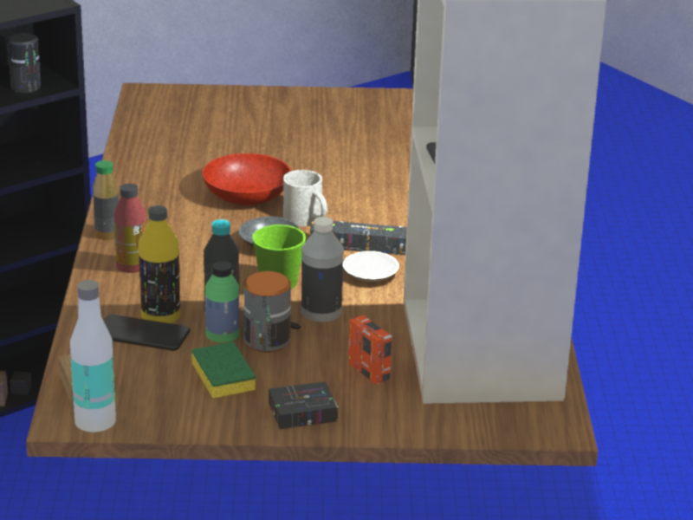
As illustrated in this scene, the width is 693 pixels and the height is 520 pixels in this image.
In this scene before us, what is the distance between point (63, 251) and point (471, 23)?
6.454 ft

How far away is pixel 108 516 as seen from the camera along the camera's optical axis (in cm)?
383.5

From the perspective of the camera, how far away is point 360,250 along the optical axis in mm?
3021

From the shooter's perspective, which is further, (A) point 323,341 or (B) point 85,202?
(B) point 85,202

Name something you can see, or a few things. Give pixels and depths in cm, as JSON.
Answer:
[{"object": "box", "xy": [302, 405], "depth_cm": 254.8}, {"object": "cup", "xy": [279, 250], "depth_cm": 283.9}]

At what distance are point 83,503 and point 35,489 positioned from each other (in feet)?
0.413

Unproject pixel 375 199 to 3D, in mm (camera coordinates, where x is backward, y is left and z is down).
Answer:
(-3199, -54, -112)

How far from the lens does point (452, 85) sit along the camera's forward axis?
7.733 feet

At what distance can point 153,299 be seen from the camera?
2768 millimetres

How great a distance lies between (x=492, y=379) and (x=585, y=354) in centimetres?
192.6

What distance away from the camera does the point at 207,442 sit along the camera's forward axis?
8.221 feet

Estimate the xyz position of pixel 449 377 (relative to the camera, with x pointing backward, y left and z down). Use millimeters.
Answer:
(-2590, -155, 177)

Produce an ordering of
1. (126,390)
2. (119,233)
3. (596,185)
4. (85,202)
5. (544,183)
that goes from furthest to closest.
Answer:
(596,185)
(85,202)
(119,233)
(126,390)
(544,183)

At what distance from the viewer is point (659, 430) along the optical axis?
13.734 feet

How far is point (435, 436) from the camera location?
8.315ft

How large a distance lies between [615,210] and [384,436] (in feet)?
9.221

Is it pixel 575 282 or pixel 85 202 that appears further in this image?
pixel 85 202

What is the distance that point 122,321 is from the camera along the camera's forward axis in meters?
2.780
